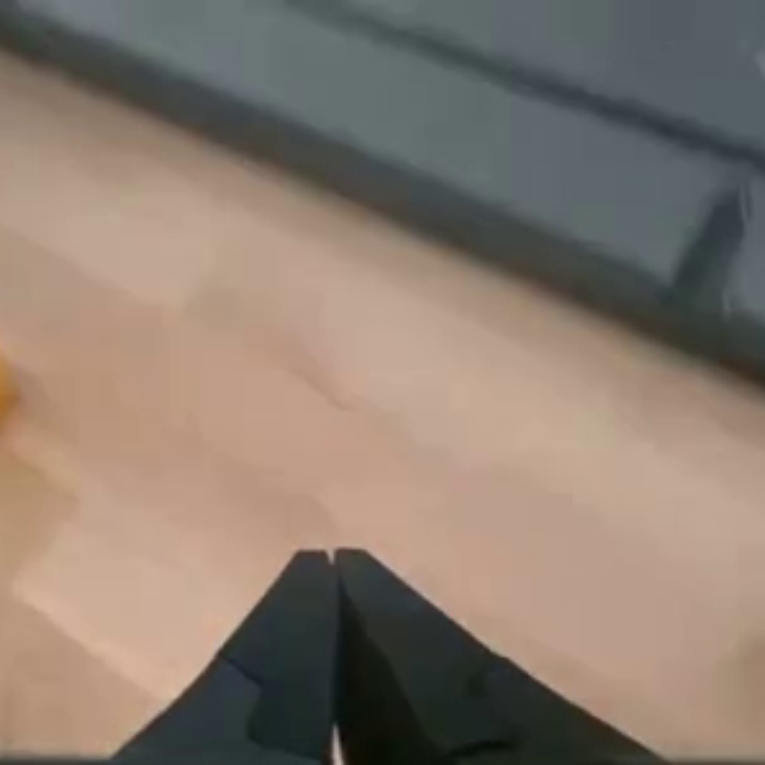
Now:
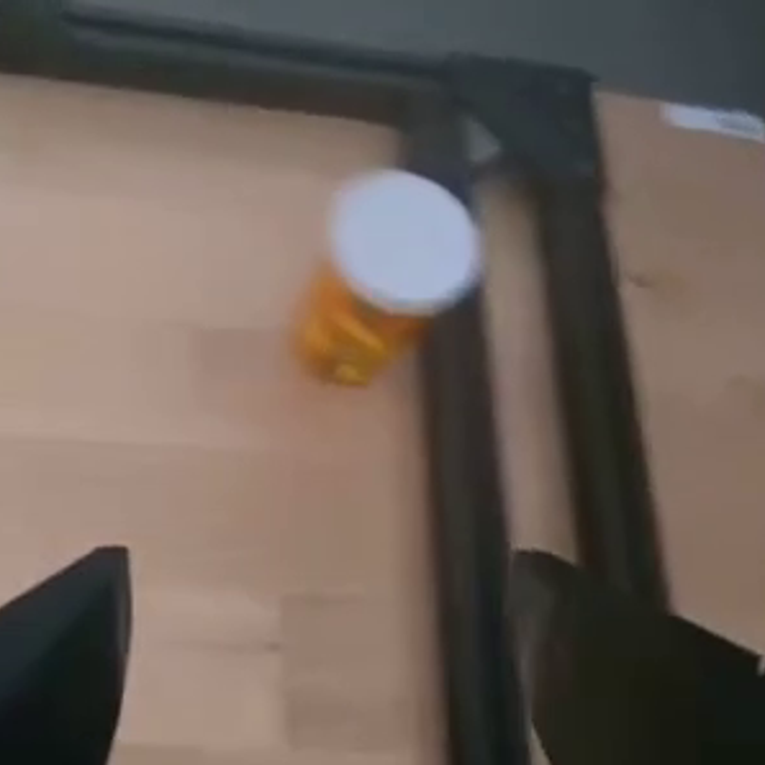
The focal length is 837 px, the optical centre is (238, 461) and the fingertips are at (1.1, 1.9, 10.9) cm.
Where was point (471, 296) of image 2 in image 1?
out of view
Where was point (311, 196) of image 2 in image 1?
out of view
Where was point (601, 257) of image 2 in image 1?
out of view
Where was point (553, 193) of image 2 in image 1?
out of view
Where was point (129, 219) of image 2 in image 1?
[717, 504]
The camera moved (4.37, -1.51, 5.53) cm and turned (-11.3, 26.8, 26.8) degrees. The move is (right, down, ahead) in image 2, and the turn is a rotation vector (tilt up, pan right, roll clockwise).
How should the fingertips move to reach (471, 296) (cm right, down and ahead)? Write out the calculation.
Same point in image 1: out of view, so can't triangulate
Estimated depth: about 30.3 cm
Right of the camera = (x - centre x) * depth / focal length = (471 - 238) * 30.3 / 837 = 8.4 cm
Down from the camera = (y - centre y) * depth / focal length = (296 - 461) * 30.3 / 837 = -6.0 cm
Offset = (right, down, depth) - fingertips = (8.4, -6.0, 30.3) - (1.1, 1.9, 10.9) = (7.3, -7.9, 19.4) cm
Between the fingers? no
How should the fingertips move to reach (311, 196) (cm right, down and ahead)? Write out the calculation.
Same point in image 1: out of view, so can't triangulate
Estimated depth: about 32.4 cm
Right of the camera = (x - centre x) * depth / focal length = (311 - 238) * 32.4 / 837 = 2.8 cm
Down from the camera = (y - centre y) * depth / focal length = (196 - 461) * 32.4 / 837 = -10.3 cm
Offset = (right, down, depth) - fingertips = (2.8, -10.3, 32.4) - (1.1, 1.9, 10.9) = (1.7, -12.2, 21.5) cm
Between the fingers? no
